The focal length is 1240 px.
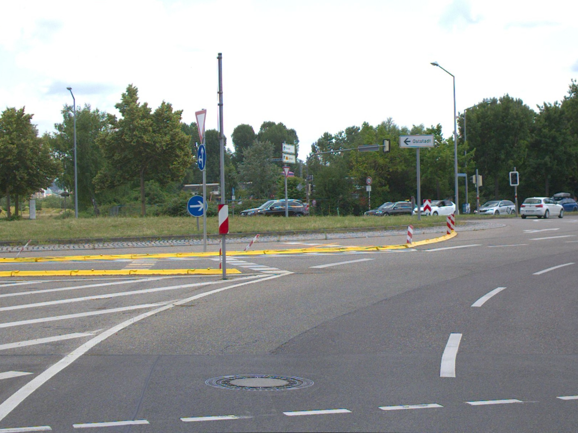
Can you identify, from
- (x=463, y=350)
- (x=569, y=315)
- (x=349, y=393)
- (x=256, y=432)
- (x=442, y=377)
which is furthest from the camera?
(x=569, y=315)

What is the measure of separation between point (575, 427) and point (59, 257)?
18.8 meters

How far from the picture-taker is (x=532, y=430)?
7.96 metres

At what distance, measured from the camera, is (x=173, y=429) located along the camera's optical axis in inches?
310

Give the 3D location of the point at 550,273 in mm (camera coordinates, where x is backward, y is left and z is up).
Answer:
(-21992, -4648, -1004)

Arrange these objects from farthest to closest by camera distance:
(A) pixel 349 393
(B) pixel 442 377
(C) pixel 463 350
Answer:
(C) pixel 463 350
(B) pixel 442 377
(A) pixel 349 393

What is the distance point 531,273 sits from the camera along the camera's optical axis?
72.0 ft

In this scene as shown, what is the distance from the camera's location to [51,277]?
820 inches

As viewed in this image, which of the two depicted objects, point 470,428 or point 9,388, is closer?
point 470,428

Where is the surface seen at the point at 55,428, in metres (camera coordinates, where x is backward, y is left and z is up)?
(-7.93, 1.49, -1.35)

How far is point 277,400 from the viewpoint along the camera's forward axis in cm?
911

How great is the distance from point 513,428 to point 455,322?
639cm

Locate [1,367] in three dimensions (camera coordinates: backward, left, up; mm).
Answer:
(-10613, 2459, -1280)

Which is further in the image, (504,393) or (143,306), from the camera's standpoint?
(143,306)

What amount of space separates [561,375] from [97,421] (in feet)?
13.7

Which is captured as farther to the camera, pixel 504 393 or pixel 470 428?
pixel 504 393

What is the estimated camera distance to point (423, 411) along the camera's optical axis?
8.60m

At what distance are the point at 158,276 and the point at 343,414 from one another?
501 inches

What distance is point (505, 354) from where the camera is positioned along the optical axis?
11529mm

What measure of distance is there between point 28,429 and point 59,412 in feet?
1.91

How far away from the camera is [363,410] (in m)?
8.64

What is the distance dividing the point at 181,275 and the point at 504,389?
12007 mm

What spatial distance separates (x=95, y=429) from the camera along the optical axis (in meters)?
7.83
